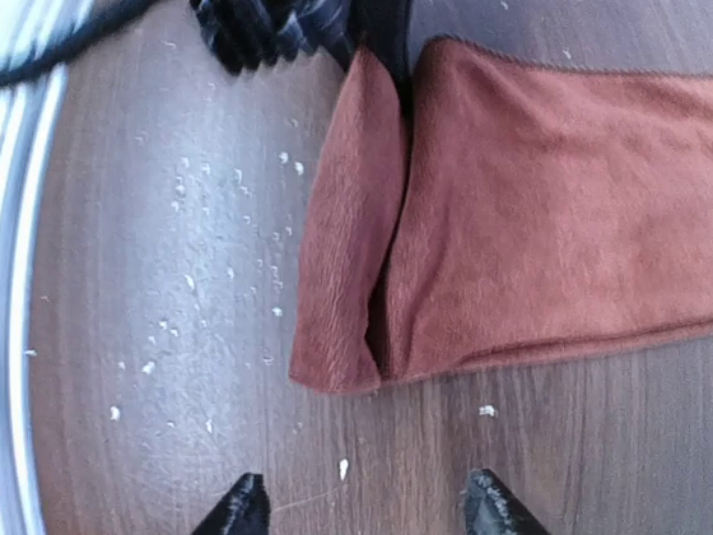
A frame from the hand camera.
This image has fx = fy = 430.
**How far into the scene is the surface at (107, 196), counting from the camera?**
About 8.1 inches from the camera.

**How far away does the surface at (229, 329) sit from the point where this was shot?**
About 7.5 inches.

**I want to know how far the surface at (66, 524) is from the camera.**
Maybe 6.9 inches.

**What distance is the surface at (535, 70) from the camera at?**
Around 7.8 inches.

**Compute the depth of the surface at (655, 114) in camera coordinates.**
Estimated at 7.4 inches.

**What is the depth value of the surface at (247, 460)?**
Somewhere near 7.1 inches.

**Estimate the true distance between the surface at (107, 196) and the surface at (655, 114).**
~12.0 inches

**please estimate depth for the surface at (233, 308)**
Estimated at 7.6 inches.

